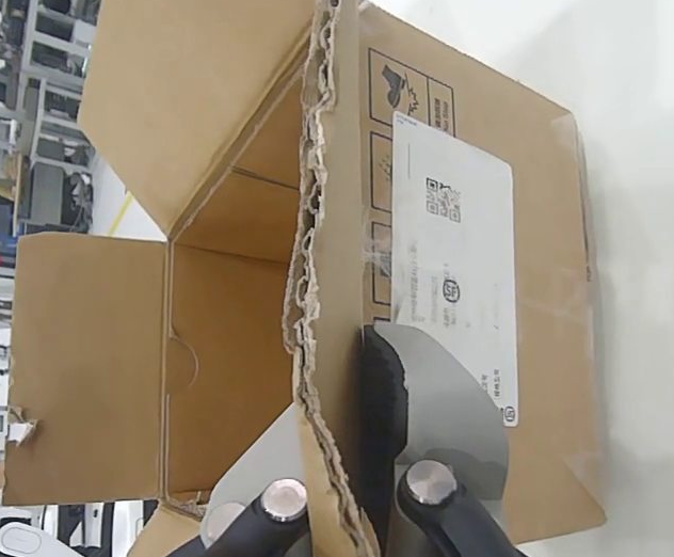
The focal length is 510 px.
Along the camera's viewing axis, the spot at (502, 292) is 23 centimeters out.
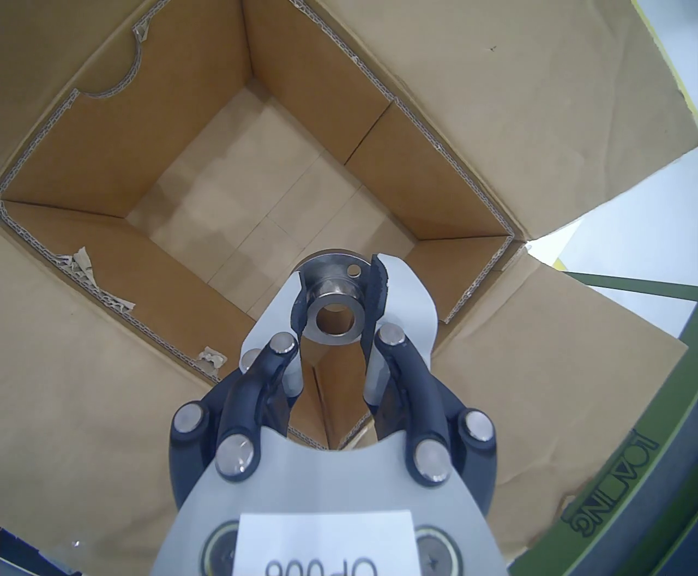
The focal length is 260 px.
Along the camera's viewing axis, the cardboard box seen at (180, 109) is 23 centimeters out.
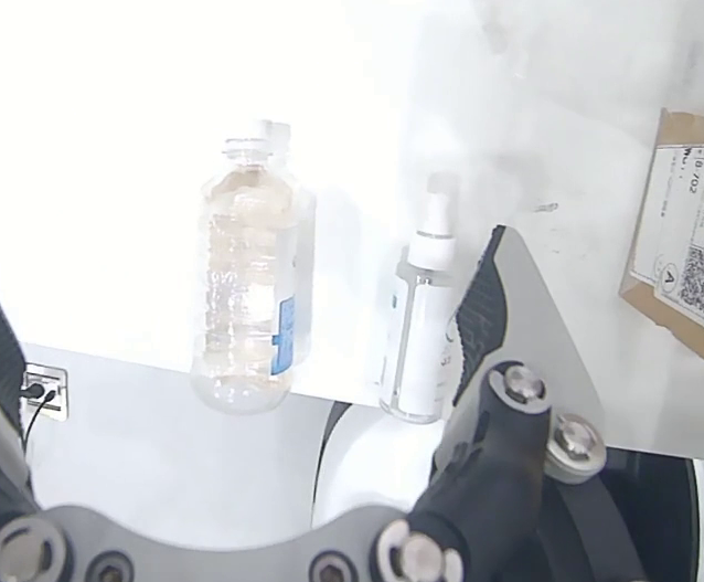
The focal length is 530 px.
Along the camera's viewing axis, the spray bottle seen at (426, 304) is 33 centimeters out.
